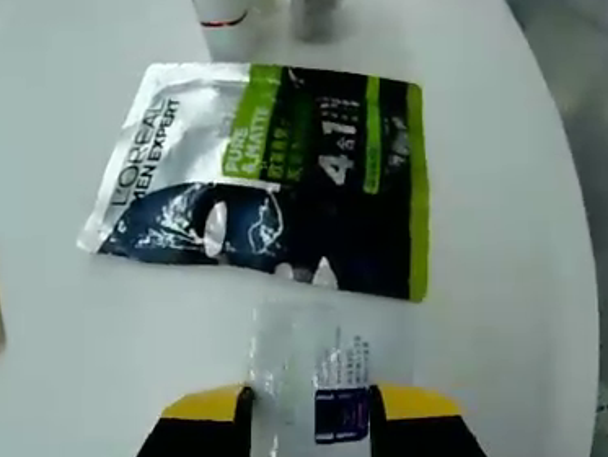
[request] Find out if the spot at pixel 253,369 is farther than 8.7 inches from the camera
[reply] no
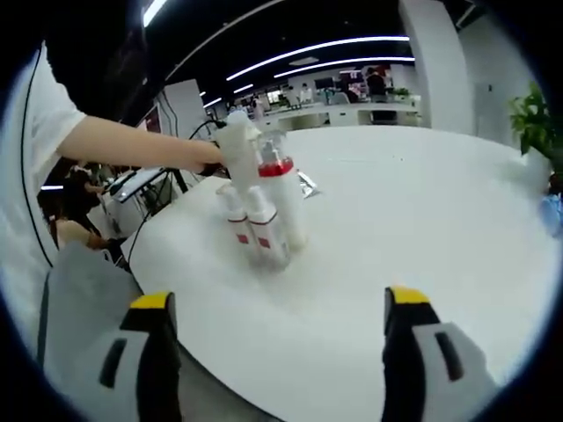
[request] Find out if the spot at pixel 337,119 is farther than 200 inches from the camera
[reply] no
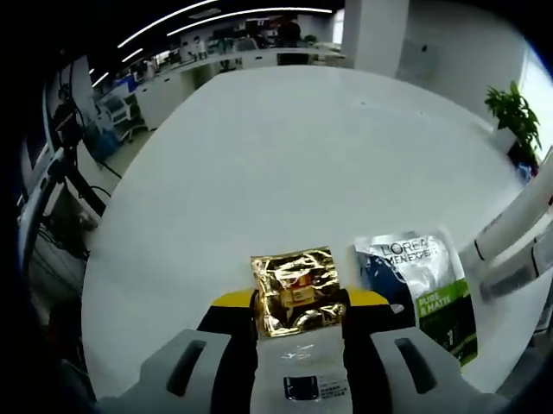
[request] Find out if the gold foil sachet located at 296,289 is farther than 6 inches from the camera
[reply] no
